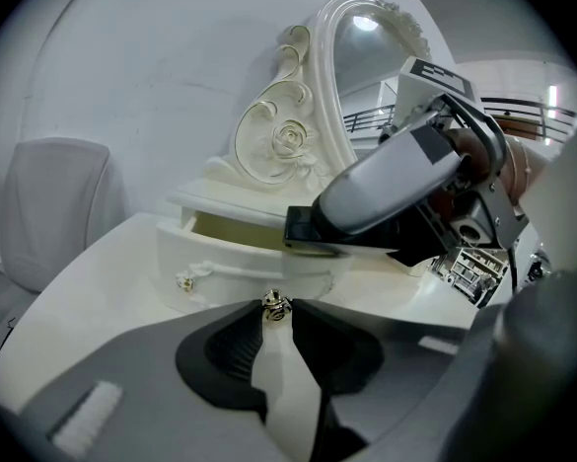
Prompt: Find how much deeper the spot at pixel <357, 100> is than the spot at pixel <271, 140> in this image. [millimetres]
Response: around 3423 mm

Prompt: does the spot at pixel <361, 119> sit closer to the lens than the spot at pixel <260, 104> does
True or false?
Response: false

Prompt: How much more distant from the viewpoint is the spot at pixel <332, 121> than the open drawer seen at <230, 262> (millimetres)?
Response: around 124 mm

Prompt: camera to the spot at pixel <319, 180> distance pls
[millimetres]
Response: around 278 mm

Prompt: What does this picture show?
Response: It shows a wide-angle view from a gripper facing an ornate white vanity with an open drawer, while a second gripper device reaches in from the right.

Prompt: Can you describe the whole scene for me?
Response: A gripper with black fingertips points toward a white vanity with carved scrollwork, a mirror and a partly open drawer. Another gripper device reaches in from the right, over the drawer. A grey chair stands on the left against a pale wall, and shelves and a railing show in the background on the right.

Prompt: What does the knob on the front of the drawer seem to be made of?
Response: Shiny, gold-coloured metal, by the look of it.

